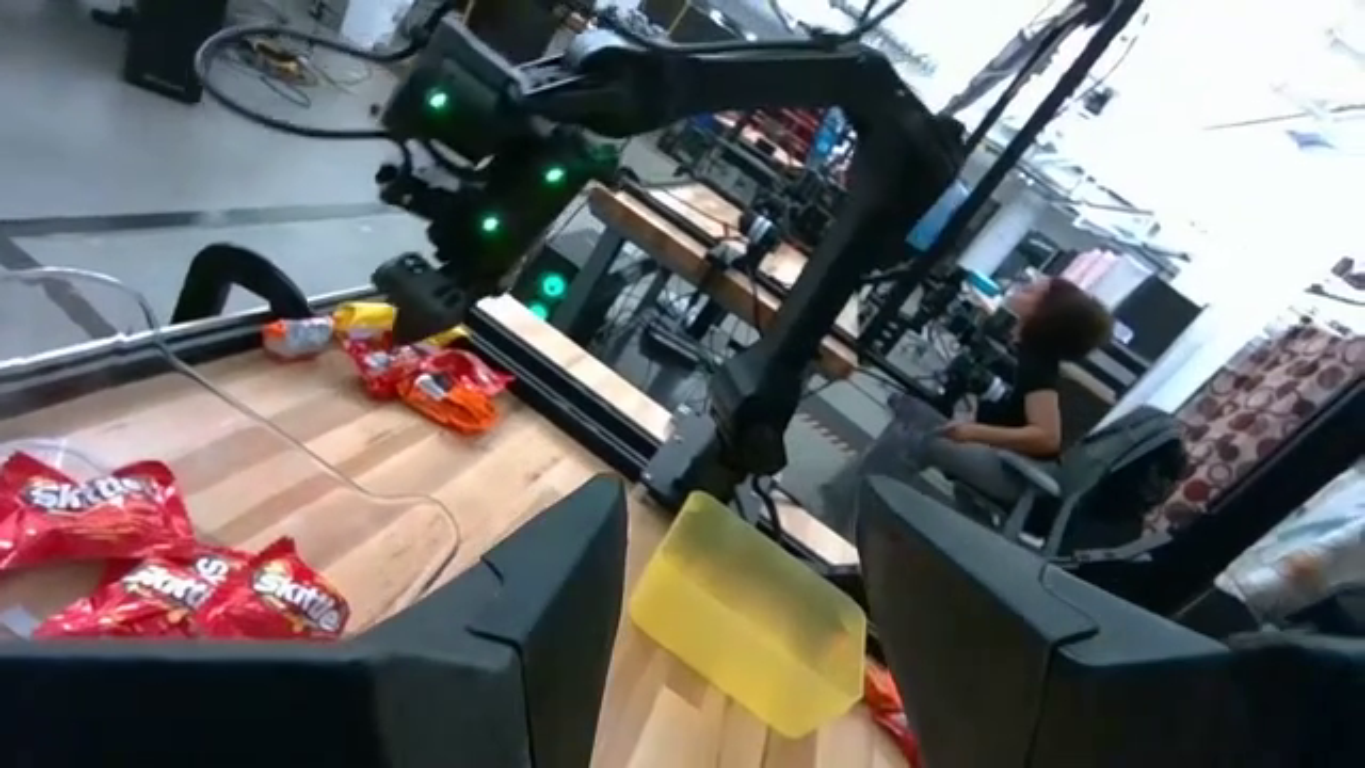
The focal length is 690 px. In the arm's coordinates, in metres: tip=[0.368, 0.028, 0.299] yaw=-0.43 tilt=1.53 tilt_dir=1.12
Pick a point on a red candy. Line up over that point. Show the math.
Red candy: at (107, 519)
Spot straight below the gripper: below the image
Offset right in the image ≈ -0.189 m
Offset up in the image ≈ 0.199 m
Image right, in the arm's axes = (cos(yaw), sin(yaw)) = (cos(-0.43), sin(-0.43)) = (0.909, -0.417)
Image up, in the arm's axes = (-sin(yaw), cos(yaw)) = (0.417, 0.909)
Move = offset right × image right + offset up × image up = -0.189 × (0.909, -0.417) + 0.199 × (0.417, 0.909) = (-0.089, 0.260) m
New position = tip + move = (0.368, 0.028) + (-0.089, 0.260) = (0.279, 0.288) m
Length of the move = √((-0.089)² + 0.260²) = 0.275 m
Lined up already (within 0.02 m)? 0.275 ≥ 0.02, so no
